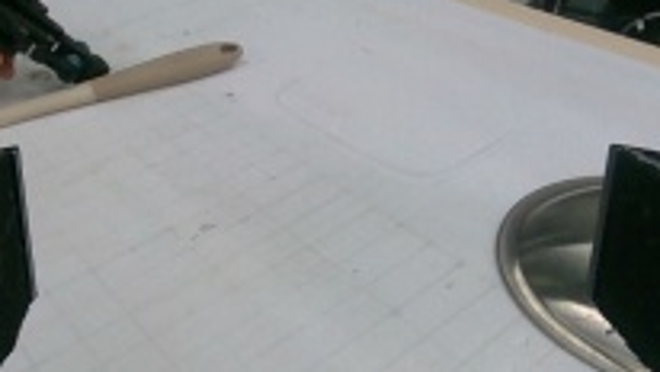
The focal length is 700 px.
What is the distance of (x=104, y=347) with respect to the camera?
303 millimetres

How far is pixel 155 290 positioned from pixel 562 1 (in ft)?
5.62

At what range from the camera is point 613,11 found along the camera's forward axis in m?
1.79

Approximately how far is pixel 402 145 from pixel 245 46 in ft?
0.60

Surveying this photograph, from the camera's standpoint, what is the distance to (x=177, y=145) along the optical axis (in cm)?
43.6

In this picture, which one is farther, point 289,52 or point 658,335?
point 289,52

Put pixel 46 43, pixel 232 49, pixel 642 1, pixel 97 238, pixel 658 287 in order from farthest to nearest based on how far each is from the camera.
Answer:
pixel 642 1 → pixel 232 49 → pixel 46 43 → pixel 97 238 → pixel 658 287

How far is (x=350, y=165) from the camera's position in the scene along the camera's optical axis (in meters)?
0.42

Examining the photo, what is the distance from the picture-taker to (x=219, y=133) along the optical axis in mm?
448

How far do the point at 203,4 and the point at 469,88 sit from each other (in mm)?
266

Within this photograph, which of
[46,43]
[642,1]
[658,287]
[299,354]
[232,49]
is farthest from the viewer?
[642,1]

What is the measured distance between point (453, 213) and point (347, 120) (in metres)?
0.11

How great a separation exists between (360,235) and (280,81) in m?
0.18

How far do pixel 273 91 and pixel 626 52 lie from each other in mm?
262

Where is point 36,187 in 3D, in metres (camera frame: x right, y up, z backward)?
(-0.176, -0.001, -0.399)

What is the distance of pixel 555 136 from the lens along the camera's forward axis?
0.45 m

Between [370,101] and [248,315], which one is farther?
[370,101]

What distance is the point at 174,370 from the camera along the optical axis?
0.29 m

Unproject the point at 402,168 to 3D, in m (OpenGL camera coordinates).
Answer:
(0.040, 0.011, -0.417)

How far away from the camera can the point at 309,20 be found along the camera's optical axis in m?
0.59

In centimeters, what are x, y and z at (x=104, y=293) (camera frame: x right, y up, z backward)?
(-11.0, -5.2, -32.9)

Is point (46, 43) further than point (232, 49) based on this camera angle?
No

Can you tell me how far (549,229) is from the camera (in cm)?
37.0
